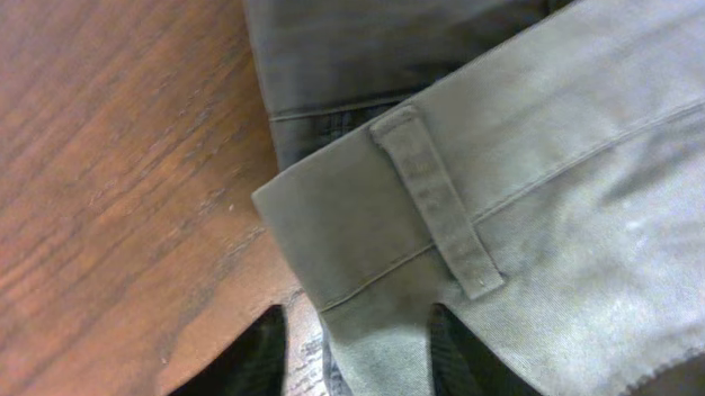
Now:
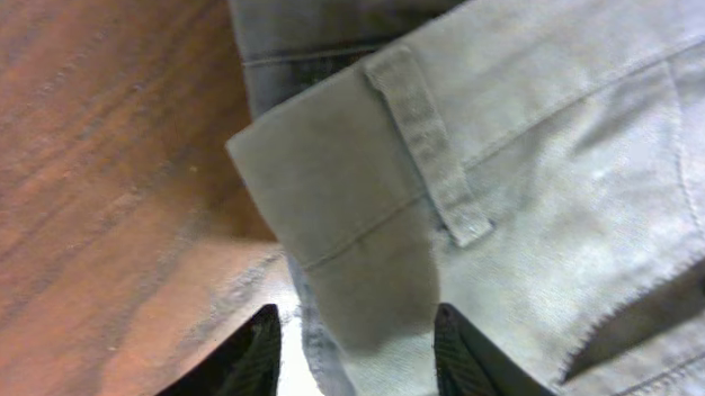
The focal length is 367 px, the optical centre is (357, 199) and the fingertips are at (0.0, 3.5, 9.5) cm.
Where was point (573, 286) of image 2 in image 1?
[604, 343]
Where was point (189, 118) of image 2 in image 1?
[228, 162]
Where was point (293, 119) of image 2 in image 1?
[306, 177]
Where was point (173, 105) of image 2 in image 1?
[215, 150]
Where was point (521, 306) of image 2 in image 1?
[539, 361]
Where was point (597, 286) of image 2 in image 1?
[634, 344]
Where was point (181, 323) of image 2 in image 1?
[221, 343]
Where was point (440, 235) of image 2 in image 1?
[450, 286]
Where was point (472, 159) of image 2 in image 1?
[485, 211]
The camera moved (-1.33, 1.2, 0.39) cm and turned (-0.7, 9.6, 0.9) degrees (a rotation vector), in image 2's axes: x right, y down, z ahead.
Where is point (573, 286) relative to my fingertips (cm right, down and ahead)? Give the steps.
Same point in image 1: (604, 343)
Lens distortion: small
With the camera's turn undone = (604, 343) rotated by (0.7, -9.6, -0.9) degrees = (524, 322)
Shift in x = 524 - 573 = -49 px
Pixels from centre = 524 - 357 = 167 px
Depth = (focal length * move right - pixels from centre * move ahead) / shift = (367 * (-1.33) - 167 * 0.39) / (-49) = (-488.11 - 65.13) / (-49) = -553.24 / (-49) = 11.3 cm
Right of the camera: about 6.8 cm
Down from the camera: about 2.7 cm
Offset = (right, down, depth) - fingertips = (6.8, 2.7, 11.3) - (0.0, 3.5, 9.5) = (6.8, -0.8, 1.8) cm
Between the fingers? no
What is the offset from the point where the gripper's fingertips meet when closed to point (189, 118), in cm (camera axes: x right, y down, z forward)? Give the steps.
Same point in image 1: (228, 162)
Lens distortion: small
With the camera's turn undone = (228, 162) rotated by (0.7, -9.6, -0.9) degrees = (153, 157)
Shift in y = 157 - 118 = 39 px
Pixels from centre = 157 - 199 = -42 px
Depth = (focal length * move down - pixels from centre * move ahead) / shift = (367 * 1.2 - (-42) * 0.39) / 39 = (440.4 - (-16.38)) / 39 = 456.78 / 39 = 11.7 cm
Right of the camera = (x - centre x) * depth / focal length = (189 - 357) * 11.7 / 367 = -5.4 cm
Down from the camera = (y - centre y) * depth / focal length = (118 - 199) * 11.7 / 367 = -2.6 cm
Offset = (right, down, depth) - fingertips = (-5.4, -2.6, 11.7) - (0.0, 3.5, 9.5) = (-5.4, -6.1, 2.2) cm
Between the fingers? no
